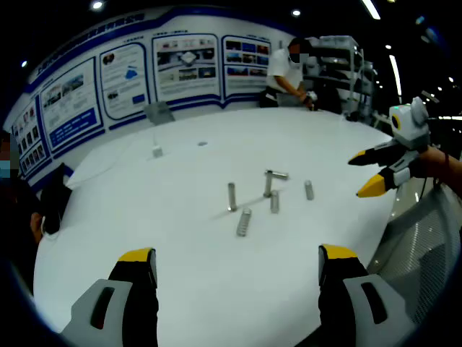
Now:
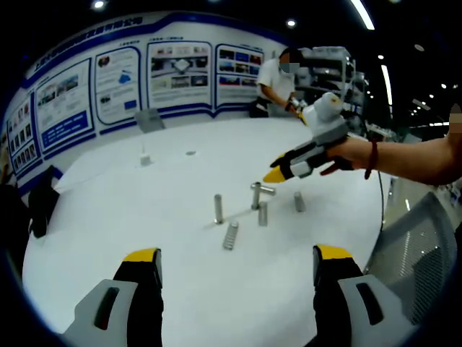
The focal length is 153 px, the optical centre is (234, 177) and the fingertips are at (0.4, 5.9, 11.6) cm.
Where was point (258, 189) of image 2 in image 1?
[269, 177]
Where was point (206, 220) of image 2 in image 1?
[218, 209]
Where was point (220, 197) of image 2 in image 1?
[233, 185]
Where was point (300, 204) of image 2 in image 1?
[310, 192]
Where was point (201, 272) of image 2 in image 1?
[214, 259]
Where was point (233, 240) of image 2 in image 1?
[246, 227]
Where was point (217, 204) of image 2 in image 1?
[230, 191]
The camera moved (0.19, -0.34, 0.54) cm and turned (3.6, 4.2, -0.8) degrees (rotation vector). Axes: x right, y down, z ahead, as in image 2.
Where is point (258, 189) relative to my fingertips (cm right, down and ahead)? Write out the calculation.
In image 1: (269, 177)
Lens distortion: small
Without the rotation = (269, 177) rotated by (-3.6, -4.2, 0.8) degrees = (257, 187)
Disparity in y = 187 - 189 = -2 px, too small to triangulate
Estimated depth ≈ 27.8 cm
Right of the camera = (x - centre x) · depth / focal length = (258 - 234) · 27.8 / 153 = 4.4 cm
Down from the camera = (y - centre y) · depth / focal length = (189 - 177) · 27.8 / 153 = 2.2 cm
Offset = (right, down, depth) - fingertips = (4.4, 2.2, 27.8) - (0.4, 5.9, 11.6) = (4.0, -3.7, 16.2) cm
Between the fingers? no
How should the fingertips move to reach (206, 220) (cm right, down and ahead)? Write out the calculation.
In image 1: (218, 209)
Lens distortion: small
Without the rotation = (218, 209) rotated by (-3.6, -4.2, 0.8) degrees = (206, 219)
Disparity in y = 219 - 220 = -1 px, too small to triangulate
Estimated depth ≈ 27.2 cm
Right of the camera ≈ -5.2 cm
Down from the camera ≈ 8.0 cm
Offset = (right, down, depth) - fingertips = (-5.2, 8.0, 27.2) - (0.4, 5.9, 11.6) = (-5.6, 2.1, 15.6) cm
Between the fingers? no
